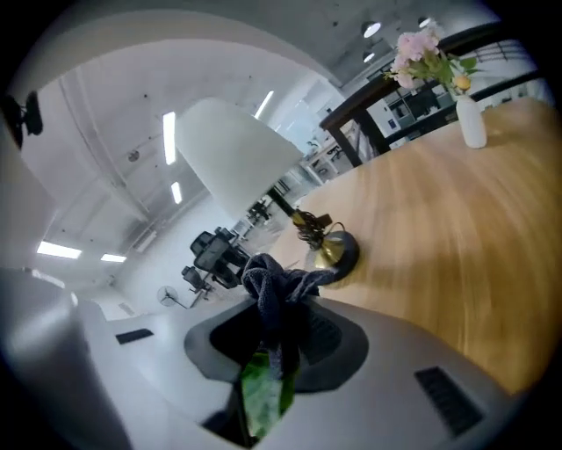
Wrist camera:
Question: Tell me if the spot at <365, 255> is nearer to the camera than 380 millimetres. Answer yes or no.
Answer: yes

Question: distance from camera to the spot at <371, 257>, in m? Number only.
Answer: 0.218

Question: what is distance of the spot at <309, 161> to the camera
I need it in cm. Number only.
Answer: 209.7

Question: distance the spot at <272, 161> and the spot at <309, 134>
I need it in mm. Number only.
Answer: 5285

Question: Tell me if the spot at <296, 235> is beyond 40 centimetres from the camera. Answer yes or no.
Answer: yes

